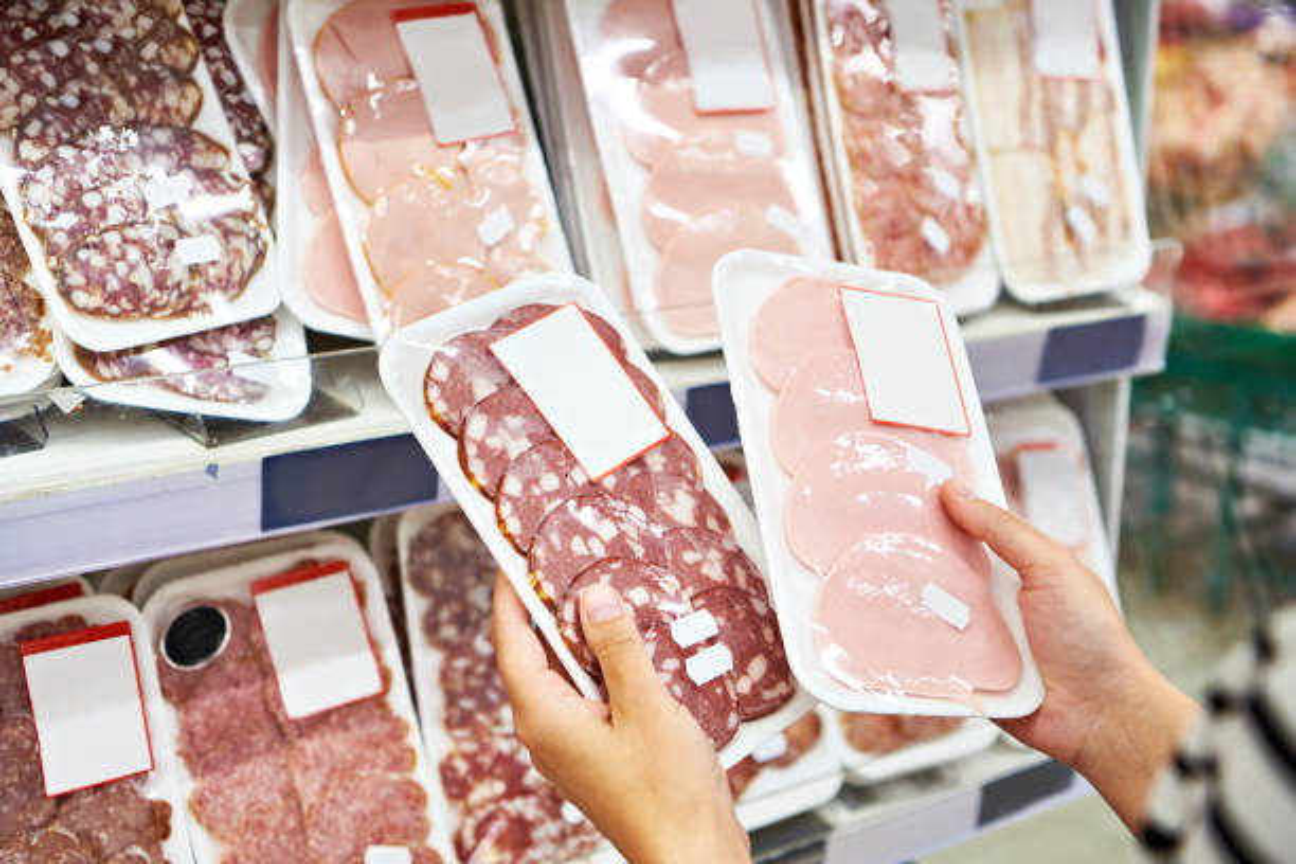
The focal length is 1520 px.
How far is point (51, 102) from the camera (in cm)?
68.5
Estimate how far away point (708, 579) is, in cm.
64.8
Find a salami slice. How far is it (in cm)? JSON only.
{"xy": [589, 541], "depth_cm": 63.4}
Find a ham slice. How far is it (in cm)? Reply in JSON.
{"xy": [909, 630], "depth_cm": 64.7}
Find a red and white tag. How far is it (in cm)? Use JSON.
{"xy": [581, 390], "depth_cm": 65.0}
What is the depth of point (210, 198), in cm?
70.6
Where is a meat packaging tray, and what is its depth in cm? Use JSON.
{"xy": [481, 511], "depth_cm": 63.7}
